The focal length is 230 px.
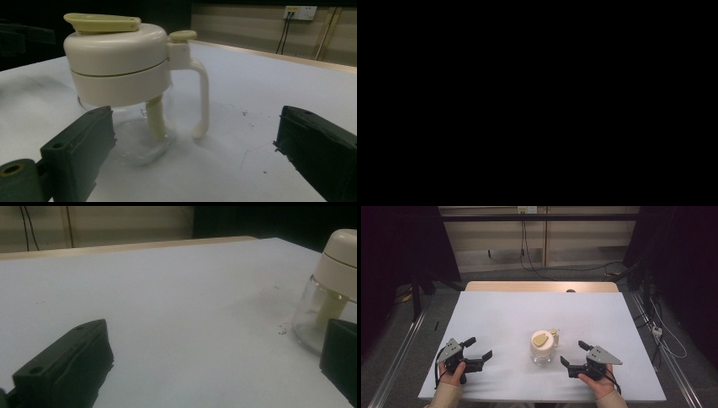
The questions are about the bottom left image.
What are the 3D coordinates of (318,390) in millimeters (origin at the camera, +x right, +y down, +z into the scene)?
(122, 73, 188)

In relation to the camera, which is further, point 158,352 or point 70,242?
point 70,242

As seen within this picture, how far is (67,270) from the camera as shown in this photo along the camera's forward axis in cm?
33.6

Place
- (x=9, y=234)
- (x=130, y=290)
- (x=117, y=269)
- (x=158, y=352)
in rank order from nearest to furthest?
(x=158, y=352), (x=130, y=290), (x=117, y=269), (x=9, y=234)

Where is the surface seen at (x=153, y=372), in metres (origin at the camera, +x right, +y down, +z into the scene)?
(-0.020, 0.055, 0.189)

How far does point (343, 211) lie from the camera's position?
678mm

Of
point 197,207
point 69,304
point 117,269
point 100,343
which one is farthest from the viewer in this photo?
point 197,207

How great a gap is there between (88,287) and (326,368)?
0.28 meters

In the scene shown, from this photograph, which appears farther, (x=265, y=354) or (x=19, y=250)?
(x=19, y=250)

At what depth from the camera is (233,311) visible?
286mm

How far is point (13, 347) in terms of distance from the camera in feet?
0.65

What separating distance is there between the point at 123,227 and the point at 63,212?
0.34 metres

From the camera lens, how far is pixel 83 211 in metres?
1.33

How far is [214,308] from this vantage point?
0.946 feet

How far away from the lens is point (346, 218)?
670 mm

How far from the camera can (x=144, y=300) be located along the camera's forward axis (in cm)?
28.7

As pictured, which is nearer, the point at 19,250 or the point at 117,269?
the point at 117,269

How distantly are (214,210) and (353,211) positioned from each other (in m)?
0.78

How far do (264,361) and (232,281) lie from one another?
0.18m

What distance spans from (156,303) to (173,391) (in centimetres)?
13.2

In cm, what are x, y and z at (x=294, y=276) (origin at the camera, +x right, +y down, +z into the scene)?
(21.8, -5.6, 41.5)

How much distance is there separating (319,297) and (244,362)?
3.96 inches

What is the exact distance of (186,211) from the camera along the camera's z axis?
5.450 ft
